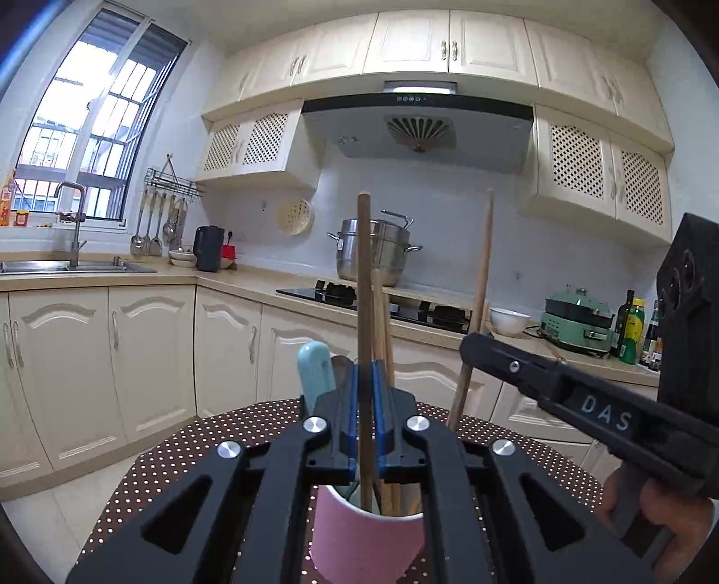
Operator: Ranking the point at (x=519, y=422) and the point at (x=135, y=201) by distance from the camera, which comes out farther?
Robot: the point at (x=135, y=201)
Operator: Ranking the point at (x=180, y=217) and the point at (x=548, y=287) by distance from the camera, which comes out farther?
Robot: the point at (x=180, y=217)
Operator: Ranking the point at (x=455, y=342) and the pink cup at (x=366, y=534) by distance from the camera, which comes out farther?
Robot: the point at (x=455, y=342)
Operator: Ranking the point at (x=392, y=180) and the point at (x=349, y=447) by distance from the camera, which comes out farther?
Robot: the point at (x=392, y=180)
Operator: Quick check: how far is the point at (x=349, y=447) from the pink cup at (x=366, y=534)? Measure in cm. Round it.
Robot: 10 centimetres
